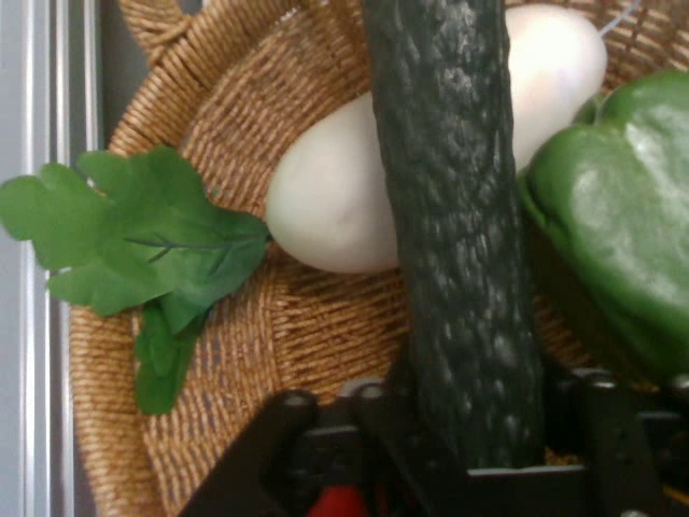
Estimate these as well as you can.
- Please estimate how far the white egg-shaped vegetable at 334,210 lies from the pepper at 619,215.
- Roughly 3 in.
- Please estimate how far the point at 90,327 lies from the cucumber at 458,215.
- Roughly 5 in.
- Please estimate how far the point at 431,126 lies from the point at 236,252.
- Roughly 5 in.
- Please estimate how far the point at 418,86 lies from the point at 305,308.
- Roughly 6 in.
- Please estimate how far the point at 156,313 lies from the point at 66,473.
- Roughly 8 in.
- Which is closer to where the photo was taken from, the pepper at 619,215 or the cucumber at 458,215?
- It looks like the cucumber is nearer.
